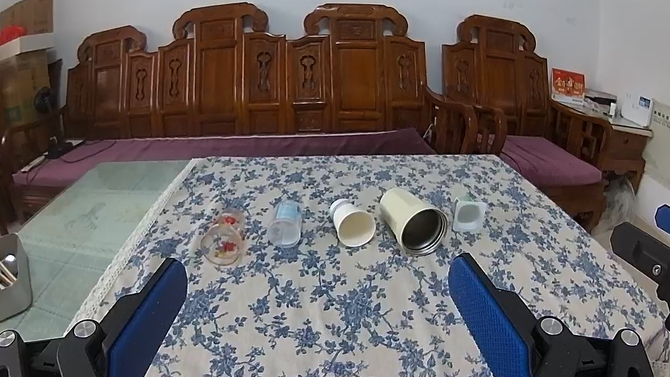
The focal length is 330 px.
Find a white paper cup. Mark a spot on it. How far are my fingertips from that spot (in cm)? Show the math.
Where the fingertips would meet: at (318, 251), depth: about 13.1 cm
White paper cup: at (355, 224), depth: about 56.5 cm
Forward = object depth - fingertip depth = 56.5 - 13.1 = 43.4 cm
Right of the fingertips: about 6.5 cm
Down from the fingertips: about 6.6 cm
Total distance = sqrt(forward^2 + right^2 + down^2) = sqrt(43.4^2 + 6.5^2 + 6.6^2) = 44.4 cm
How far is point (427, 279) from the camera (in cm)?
47.9
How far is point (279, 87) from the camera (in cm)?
158.2
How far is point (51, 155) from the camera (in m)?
1.322
